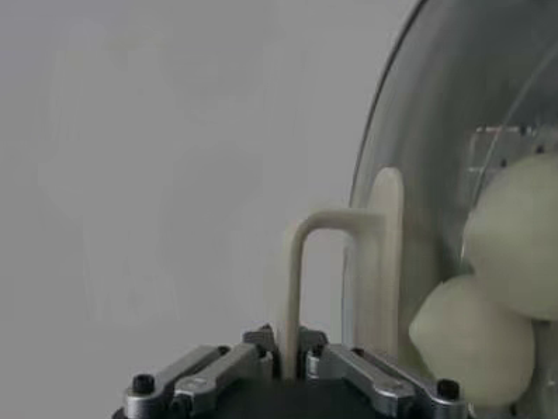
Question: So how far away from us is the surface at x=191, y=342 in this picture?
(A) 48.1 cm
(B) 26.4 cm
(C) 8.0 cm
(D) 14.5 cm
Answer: A

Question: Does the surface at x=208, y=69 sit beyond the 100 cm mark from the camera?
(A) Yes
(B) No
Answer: B

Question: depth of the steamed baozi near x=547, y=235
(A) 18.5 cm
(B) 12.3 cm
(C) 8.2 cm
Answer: A

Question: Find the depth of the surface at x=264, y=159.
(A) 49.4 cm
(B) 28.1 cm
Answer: A

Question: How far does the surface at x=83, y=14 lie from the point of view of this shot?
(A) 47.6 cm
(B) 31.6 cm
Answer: A

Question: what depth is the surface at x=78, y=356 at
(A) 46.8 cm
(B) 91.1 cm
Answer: A

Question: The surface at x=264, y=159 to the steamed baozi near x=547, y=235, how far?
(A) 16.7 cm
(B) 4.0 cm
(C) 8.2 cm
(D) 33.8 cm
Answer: D

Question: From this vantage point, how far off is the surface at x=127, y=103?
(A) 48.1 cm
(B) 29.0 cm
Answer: A

